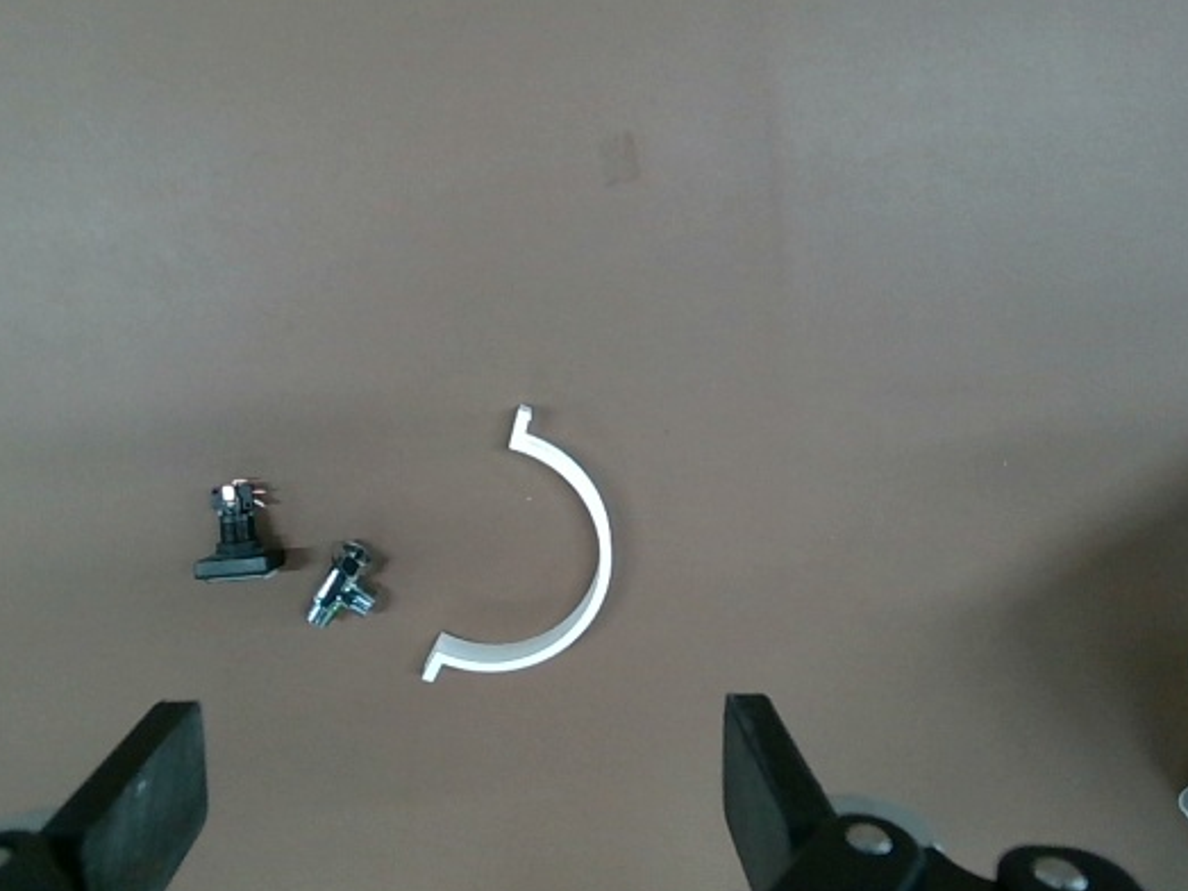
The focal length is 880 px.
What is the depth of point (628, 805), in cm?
61.0
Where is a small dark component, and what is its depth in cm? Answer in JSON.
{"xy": [237, 558], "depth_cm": 57.9}
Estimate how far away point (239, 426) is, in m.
0.586
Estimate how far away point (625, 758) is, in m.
0.604
